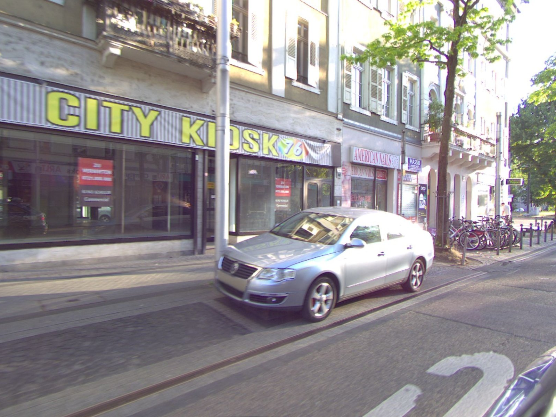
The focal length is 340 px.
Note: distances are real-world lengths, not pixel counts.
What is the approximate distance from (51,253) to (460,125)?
19.0m

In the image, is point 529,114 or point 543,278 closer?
point 543,278

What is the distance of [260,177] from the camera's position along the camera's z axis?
1293cm

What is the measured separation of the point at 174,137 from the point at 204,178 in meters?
7.25

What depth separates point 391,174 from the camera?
54.1ft

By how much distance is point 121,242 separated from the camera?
7431 millimetres

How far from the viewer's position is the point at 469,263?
9452mm

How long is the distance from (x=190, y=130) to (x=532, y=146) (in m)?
62.9

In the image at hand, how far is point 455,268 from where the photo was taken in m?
8.75

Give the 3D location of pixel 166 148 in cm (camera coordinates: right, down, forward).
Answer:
(-294, -151, 886)

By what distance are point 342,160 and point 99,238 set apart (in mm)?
8801

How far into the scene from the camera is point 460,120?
22191 mm

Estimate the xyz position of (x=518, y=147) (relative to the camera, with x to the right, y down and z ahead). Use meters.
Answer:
(36.03, -8.89, 54.56)

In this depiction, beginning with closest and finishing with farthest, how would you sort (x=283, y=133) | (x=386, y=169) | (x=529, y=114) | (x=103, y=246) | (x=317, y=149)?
(x=103, y=246) → (x=283, y=133) → (x=317, y=149) → (x=386, y=169) → (x=529, y=114)

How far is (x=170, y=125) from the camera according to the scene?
26.6 ft

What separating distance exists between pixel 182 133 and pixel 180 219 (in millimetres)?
2165

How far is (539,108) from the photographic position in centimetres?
5092

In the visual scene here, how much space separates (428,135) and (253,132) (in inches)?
479

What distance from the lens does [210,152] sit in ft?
32.0

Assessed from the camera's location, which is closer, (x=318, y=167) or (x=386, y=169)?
(x=318, y=167)

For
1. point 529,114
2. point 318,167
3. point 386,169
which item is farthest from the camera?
point 529,114

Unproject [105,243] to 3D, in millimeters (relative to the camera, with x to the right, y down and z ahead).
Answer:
(-3722, 715, 7197)

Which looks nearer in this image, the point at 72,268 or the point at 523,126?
the point at 72,268
